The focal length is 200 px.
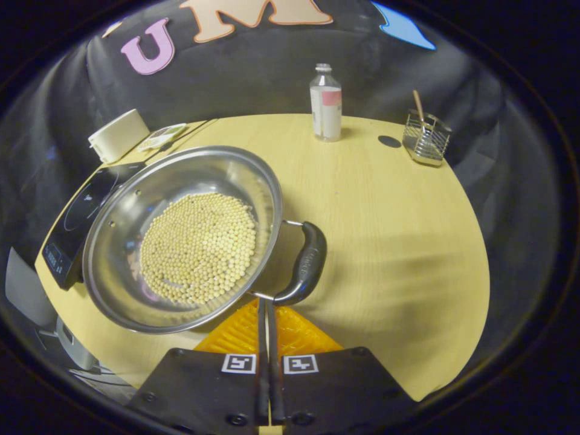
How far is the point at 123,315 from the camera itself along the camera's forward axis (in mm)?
117

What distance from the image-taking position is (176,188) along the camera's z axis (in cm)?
26.5

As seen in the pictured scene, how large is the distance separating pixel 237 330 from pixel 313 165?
1.014 feet

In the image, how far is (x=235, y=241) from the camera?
22.3cm

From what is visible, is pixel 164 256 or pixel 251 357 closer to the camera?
pixel 251 357

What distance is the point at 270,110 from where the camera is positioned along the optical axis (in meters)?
0.50

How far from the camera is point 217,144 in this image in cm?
42.0

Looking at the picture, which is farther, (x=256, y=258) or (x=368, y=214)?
(x=368, y=214)

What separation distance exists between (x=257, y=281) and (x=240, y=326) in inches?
4.23

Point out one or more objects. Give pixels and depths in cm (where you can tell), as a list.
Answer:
- induction cooktop (83, 211)
- bench (391, 237): 22.9 cm

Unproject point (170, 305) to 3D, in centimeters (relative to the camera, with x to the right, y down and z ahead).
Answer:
(-13.4, 11.4, 16.9)

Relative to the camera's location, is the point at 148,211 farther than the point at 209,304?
Yes

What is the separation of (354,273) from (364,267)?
0.050ft

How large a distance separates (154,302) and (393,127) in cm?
66.3

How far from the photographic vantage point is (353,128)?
16.73 inches

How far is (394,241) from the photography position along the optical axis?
0.23 metres

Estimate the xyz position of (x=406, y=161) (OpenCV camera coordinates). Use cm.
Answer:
(24.1, -12.8, 32.9)

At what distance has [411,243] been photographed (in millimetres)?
220
